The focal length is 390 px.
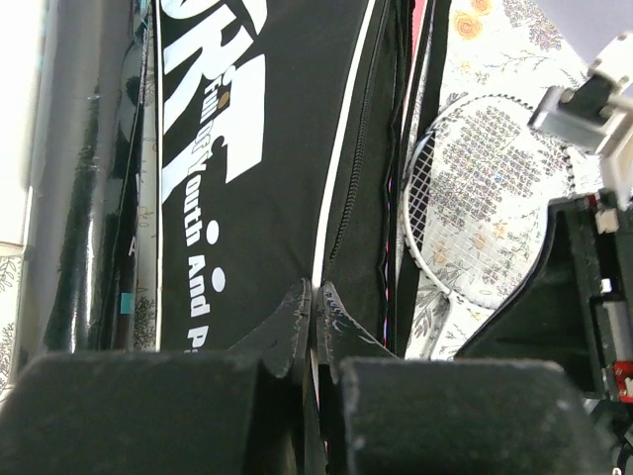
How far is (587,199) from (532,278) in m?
0.046

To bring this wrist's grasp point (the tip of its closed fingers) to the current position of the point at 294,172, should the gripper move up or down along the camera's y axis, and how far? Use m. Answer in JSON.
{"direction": "up", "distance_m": 0.050}

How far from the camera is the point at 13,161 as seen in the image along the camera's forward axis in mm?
240

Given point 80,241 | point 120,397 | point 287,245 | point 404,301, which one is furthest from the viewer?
point 404,301

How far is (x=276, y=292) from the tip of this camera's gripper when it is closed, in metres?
0.028

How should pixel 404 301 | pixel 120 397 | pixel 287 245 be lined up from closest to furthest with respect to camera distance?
pixel 120 397 → pixel 287 245 → pixel 404 301

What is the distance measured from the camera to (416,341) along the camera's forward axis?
337mm

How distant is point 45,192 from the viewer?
239 mm

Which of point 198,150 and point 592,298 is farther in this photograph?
point 198,150

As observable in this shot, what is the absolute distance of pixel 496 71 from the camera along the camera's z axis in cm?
42.3

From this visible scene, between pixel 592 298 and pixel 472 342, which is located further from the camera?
pixel 472 342

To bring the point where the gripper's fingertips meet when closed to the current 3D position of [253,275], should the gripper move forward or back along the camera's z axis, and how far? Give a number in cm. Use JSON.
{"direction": "forward", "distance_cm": 3.4}

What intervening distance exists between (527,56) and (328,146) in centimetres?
40.1

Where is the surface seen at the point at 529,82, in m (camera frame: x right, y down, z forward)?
(0.240, -0.179, 0.432)

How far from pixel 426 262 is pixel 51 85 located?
0.320 m

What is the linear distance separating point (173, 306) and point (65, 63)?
0.591ft

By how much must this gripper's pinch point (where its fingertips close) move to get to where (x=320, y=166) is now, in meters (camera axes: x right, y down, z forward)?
(0.003, -0.051, 0.016)

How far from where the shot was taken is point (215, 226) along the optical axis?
0.209 metres

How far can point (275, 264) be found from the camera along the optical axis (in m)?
0.174

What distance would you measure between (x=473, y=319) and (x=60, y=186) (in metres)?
0.343

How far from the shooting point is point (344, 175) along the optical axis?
0.498ft

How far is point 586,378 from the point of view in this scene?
18.8 centimetres

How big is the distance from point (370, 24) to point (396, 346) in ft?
0.805

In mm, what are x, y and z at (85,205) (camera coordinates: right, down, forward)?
(-145, -22, 239)

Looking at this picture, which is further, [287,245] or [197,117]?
[197,117]

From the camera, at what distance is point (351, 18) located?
0.607ft

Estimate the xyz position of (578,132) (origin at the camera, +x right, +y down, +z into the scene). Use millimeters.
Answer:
(129, -54, 190)
